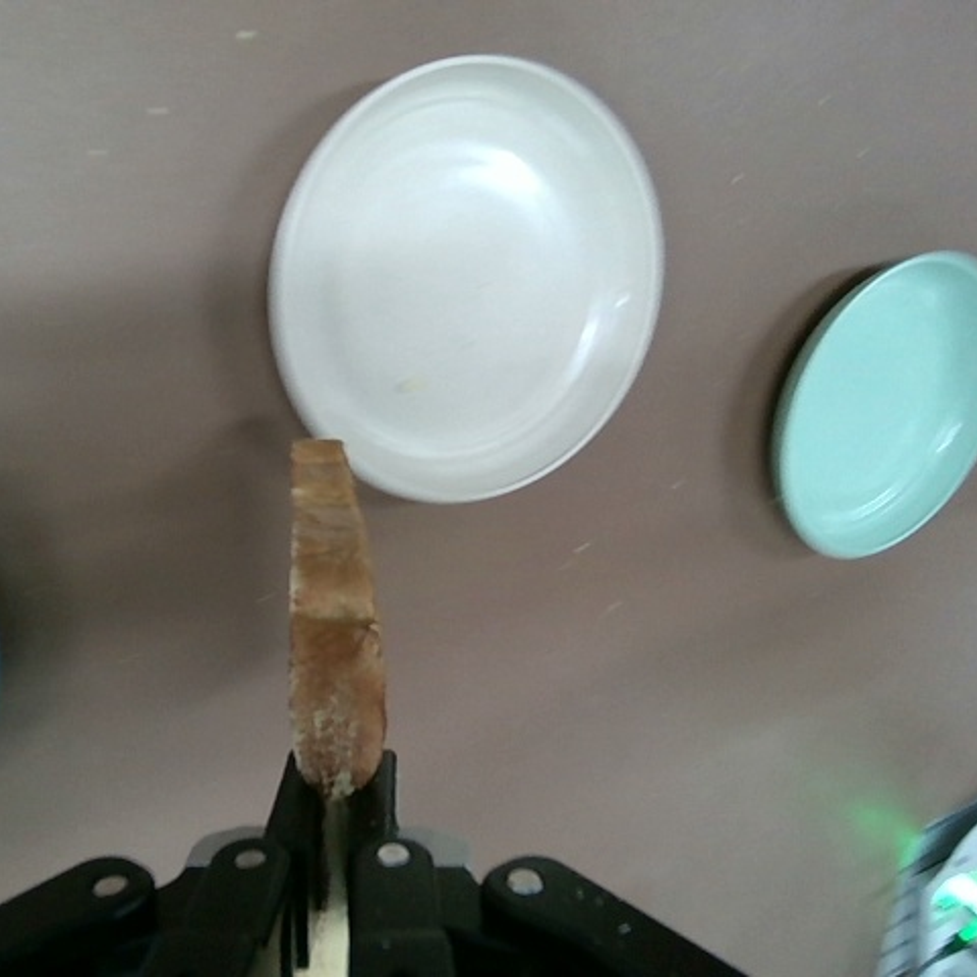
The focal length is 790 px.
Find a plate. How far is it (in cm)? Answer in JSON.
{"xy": [467, 269], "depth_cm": 38.0}
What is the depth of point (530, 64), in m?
0.342
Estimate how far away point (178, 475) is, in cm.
36.4
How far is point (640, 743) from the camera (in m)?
0.560
